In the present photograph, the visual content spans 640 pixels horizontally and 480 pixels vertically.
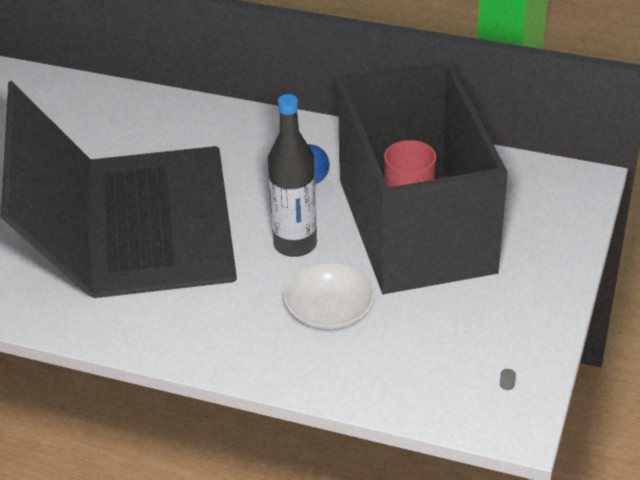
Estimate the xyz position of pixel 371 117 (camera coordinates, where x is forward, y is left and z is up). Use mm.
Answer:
(2328, -89, 212)

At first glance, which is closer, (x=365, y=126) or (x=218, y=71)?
(x=365, y=126)

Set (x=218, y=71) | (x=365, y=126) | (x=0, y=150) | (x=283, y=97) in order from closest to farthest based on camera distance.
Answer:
1. (x=283, y=97)
2. (x=365, y=126)
3. (x=0, y=150)
4. (x=218, y=71)

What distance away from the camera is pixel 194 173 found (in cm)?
242.9

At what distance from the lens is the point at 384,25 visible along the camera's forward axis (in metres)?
2.511

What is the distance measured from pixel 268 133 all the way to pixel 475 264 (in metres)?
0.534

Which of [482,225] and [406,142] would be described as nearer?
[482,225]

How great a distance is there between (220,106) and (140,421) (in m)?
0.703

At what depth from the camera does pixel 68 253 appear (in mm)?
2199

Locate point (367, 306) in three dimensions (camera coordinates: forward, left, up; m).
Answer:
(2.156, -0.076, -0.107)

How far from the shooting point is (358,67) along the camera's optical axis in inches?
101.44

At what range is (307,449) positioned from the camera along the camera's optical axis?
9.049ft

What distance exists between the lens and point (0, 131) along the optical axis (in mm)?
2555

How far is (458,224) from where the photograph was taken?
2138 millimetres

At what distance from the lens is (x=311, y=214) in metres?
2.233

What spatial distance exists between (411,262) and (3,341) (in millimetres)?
666

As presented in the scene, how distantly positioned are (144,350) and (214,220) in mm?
308
